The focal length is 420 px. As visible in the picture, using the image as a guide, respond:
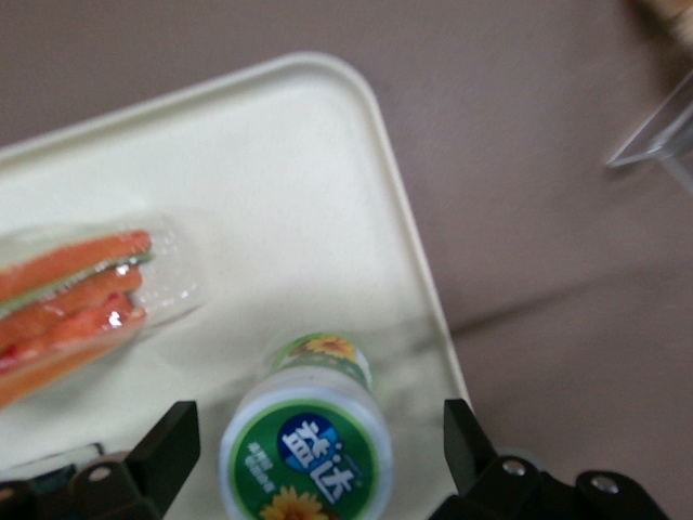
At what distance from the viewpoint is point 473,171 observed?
0.682ft

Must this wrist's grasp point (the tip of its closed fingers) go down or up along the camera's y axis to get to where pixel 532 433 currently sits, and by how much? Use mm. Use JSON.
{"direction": "down", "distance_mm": 36}

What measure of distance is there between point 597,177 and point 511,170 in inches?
1.68

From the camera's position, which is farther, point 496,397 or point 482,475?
point 496,397

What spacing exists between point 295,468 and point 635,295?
187 mm

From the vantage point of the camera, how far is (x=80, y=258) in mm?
168

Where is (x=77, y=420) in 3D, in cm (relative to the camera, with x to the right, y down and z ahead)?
(-13.9, 8.2, 21.0)

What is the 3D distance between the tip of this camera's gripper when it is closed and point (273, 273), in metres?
0.076

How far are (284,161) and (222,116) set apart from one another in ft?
0.124

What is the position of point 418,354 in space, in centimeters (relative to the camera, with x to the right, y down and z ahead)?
(3.4, 4.7, 20.8)

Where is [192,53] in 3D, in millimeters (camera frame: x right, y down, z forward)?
(-80, -104, 207)

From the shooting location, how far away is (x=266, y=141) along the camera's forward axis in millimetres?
205

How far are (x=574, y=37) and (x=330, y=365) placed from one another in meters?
0.196

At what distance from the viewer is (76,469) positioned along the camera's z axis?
19.3 centimetres

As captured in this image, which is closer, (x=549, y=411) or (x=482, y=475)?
(x=482, y=475)

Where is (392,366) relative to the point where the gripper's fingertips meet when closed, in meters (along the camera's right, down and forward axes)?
(0.030, 0.000, 0.054)

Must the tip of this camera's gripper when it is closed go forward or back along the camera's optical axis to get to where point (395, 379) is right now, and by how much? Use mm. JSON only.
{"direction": "forward", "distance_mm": 54}

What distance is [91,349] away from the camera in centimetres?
17.3

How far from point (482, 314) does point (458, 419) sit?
9.9cm

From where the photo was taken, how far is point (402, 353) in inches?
8.22

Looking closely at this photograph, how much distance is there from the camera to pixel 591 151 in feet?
0.675

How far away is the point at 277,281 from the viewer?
20.8 cm

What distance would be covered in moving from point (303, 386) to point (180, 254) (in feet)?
0.379

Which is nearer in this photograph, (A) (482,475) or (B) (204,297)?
(A) (482,475)

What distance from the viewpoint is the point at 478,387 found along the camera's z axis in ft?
0.695
